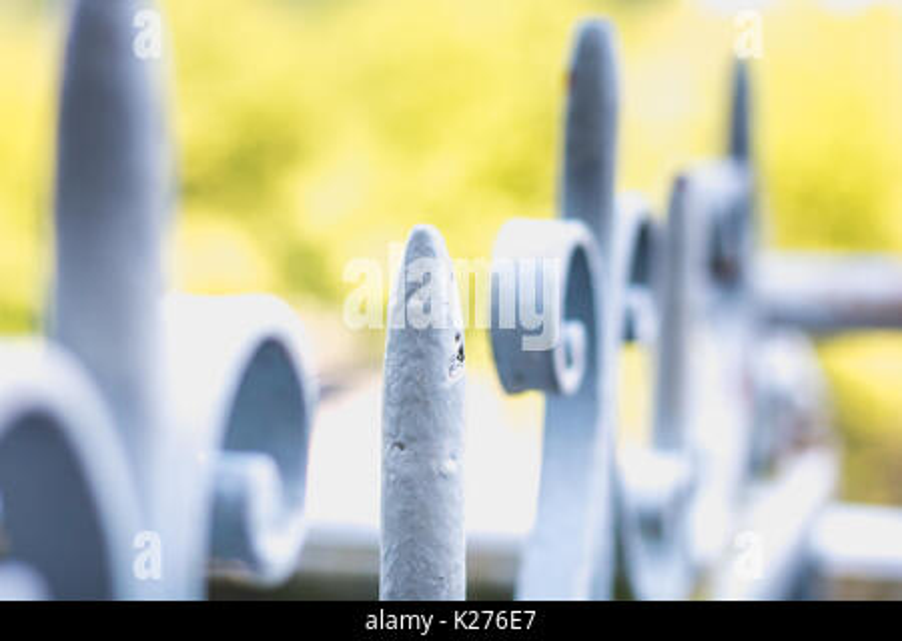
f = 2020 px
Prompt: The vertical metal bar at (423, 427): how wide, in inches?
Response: 0.5 inches

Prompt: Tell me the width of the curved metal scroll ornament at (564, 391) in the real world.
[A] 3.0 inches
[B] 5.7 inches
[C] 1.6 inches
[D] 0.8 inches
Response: D

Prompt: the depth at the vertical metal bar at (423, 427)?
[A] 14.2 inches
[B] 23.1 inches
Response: A

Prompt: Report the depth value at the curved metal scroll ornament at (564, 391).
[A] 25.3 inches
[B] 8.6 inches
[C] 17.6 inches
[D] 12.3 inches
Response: C

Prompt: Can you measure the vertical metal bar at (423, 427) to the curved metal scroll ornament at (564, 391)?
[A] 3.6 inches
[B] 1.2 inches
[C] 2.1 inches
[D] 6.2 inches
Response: A

